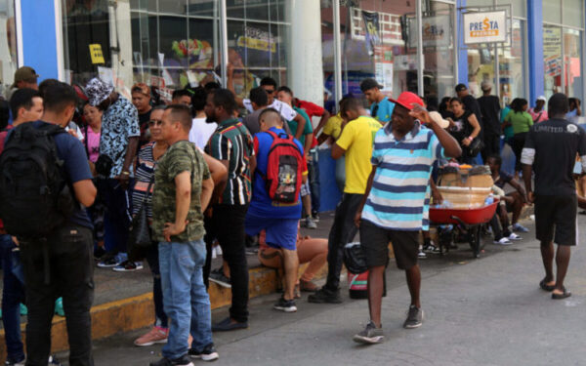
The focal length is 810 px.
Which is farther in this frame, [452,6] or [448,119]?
[452,6]

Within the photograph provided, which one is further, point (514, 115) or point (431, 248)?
point (514, 115)

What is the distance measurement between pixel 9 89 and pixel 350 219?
12.3 feet

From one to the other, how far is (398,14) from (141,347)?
10458 millimetres

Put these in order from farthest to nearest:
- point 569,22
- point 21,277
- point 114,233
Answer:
point 569,22 > point 114,233 > point 21,277

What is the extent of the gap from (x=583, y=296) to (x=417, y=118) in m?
2.67

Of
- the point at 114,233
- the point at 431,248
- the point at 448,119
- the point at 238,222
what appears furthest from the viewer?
the point at 448,119

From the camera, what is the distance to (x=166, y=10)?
10.7 metres

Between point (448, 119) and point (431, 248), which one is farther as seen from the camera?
point (448, 119)

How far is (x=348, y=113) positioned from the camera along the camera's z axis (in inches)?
297

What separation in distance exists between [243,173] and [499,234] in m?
5.35

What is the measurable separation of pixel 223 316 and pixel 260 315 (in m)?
0.33

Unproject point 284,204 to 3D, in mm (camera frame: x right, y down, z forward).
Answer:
(-72, 185, 6941)

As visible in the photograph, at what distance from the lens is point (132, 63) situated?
1016 cm

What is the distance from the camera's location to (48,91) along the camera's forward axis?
4.75m

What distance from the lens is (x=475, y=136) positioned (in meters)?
12.8

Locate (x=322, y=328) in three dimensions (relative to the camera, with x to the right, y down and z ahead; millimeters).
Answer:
(239, 1169, 6473)

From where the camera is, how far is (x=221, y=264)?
842 centimetres

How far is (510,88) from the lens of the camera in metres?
19.6

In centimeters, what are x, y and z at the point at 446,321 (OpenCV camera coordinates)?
(124, 112, 652)

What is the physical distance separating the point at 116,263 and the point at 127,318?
1.64 meters

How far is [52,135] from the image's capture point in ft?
15.1

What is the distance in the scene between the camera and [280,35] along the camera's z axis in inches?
488
